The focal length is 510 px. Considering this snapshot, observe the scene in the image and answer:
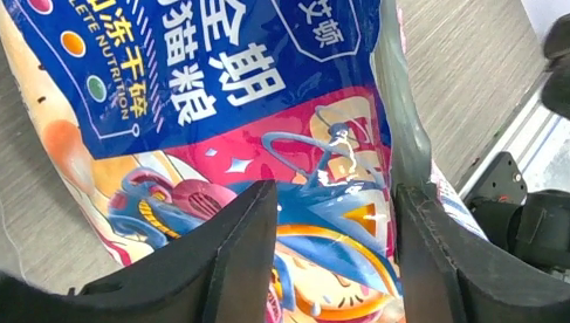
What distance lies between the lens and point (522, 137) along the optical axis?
0.620 m

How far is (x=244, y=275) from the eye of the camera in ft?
0.334

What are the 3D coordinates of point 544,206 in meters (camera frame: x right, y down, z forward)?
(0.248, 0.044, 0.461)

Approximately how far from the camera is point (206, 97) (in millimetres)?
187

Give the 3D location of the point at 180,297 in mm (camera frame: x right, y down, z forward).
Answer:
(-13, 17, 68)

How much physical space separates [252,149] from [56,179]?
22.5 cm

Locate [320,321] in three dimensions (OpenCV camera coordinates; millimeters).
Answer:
(16, 71, 229)

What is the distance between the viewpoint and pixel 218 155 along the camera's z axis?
19.4 centimetres

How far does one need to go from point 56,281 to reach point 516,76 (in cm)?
55.0

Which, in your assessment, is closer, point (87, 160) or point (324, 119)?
point (324, 119)

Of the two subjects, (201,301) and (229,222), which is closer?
(201,301)

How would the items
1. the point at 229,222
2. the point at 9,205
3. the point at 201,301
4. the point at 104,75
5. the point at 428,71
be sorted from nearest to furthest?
the point at 201,301, the point at 229,222, the point at 104,75, the point at 9,205, the point at 428,71

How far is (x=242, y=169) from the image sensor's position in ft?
0.632

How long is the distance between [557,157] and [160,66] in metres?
0.633

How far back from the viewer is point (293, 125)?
6.87 inches

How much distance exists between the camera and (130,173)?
0.744 feet

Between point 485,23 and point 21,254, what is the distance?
0.522 m

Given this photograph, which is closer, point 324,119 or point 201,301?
point 201,301

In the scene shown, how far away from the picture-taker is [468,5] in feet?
1.850

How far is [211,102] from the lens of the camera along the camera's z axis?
0.612 feet

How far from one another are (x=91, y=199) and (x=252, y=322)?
0.173 m

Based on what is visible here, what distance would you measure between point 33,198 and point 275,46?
0.837ft

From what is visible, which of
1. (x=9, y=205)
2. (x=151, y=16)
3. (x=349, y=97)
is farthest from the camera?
(x=9, y=205)
